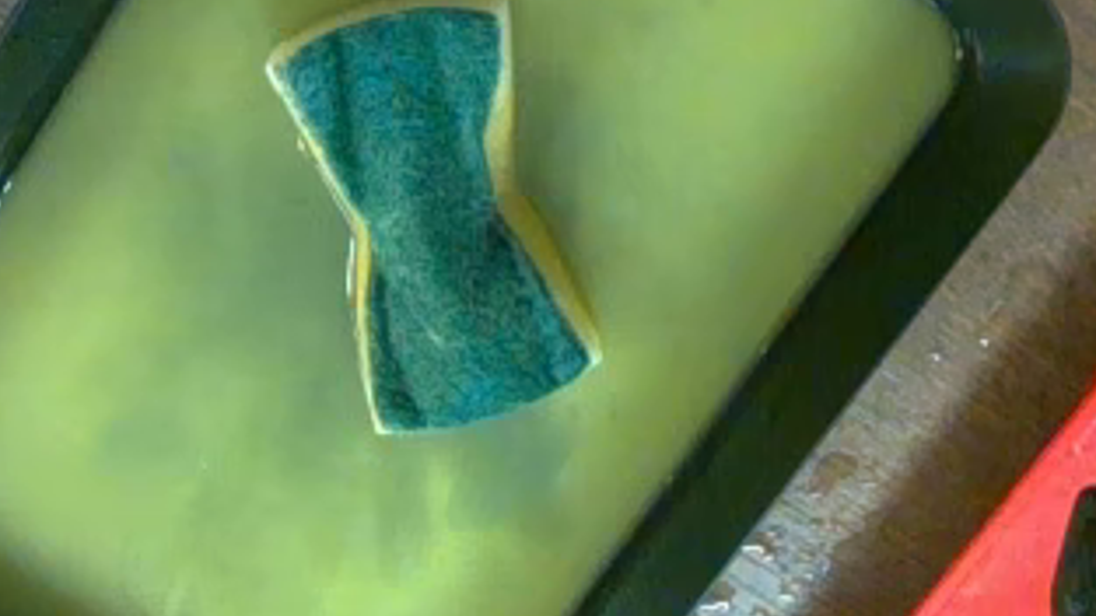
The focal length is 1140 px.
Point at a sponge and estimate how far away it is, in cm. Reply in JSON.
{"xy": [477, 334], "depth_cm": 24.6}
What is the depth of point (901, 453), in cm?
28.4
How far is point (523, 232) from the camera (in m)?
0.256
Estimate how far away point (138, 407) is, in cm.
27.5
